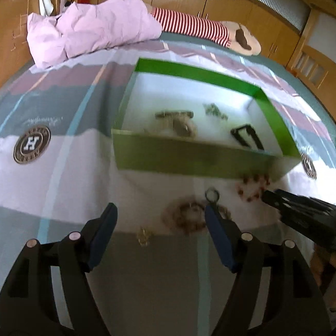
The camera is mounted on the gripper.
From the camera's viewpoint, the closer of the striped bedspread at (31, 196) and the surface at (280, 95) is the striped bedspread at (31, 196).
The surface at (80, 111) is at a depth of 24.4 cm.
The distance between the camera and the surface at (289, 198) comes out to 15.9 cm.
The surface at (76, 197) appears at a camera distance of 17.0 cm.
The surface at (53, 58) lies at roughly 30.0 cm from the camera.
The distance between the lens and the surface at (208, 292) is 14.2 cm.
